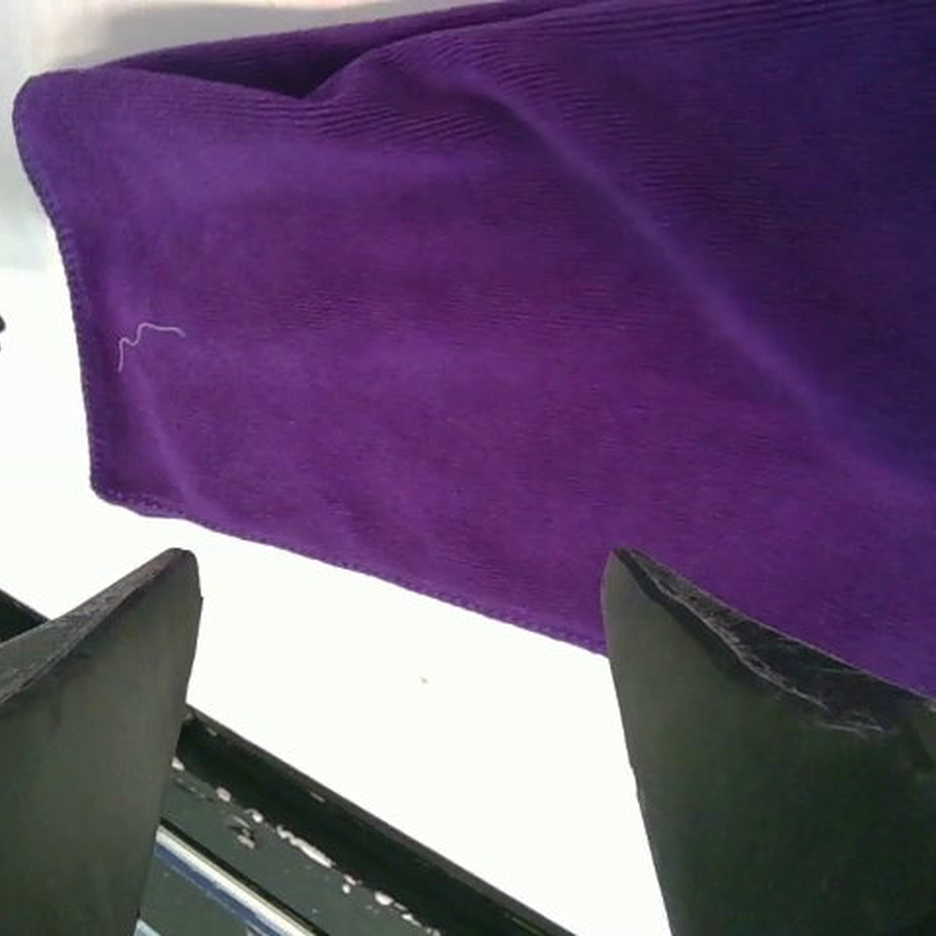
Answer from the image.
Q: Determine the axial distance between the fingertips and the purple cloth at (630, 293).
A: 7.0 cm.
Q: How far laterally do the gripper fingers have to travel to be aligned with the purple cloth at (630, 293)?
A: Right by 5.2 cm.
